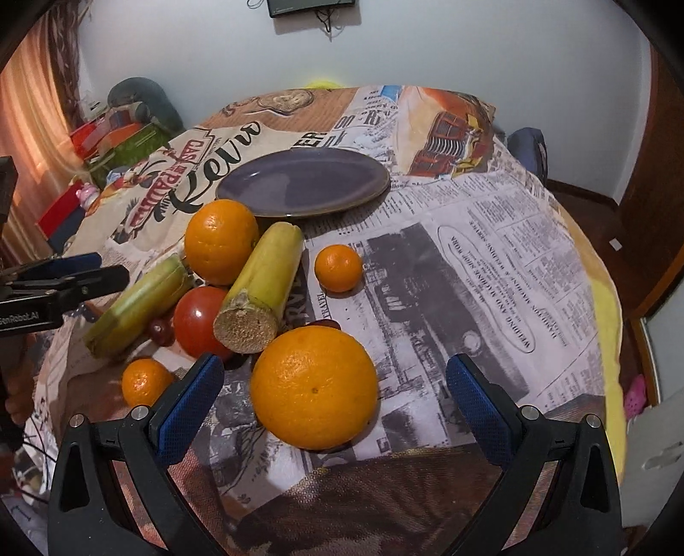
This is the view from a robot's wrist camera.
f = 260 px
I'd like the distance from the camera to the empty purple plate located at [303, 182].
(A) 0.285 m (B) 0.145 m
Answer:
A
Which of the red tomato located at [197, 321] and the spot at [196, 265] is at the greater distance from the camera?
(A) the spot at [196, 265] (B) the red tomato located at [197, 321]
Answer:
A
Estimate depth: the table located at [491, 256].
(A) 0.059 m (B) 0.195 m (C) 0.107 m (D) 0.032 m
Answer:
B
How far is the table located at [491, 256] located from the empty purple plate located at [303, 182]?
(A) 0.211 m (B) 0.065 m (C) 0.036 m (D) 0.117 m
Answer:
A
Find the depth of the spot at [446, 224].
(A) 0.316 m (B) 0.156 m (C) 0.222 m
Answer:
C
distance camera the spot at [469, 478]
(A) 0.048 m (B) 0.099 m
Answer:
B
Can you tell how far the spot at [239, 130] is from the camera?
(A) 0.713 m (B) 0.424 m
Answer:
B
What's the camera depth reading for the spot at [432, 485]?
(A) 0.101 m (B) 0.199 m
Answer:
A
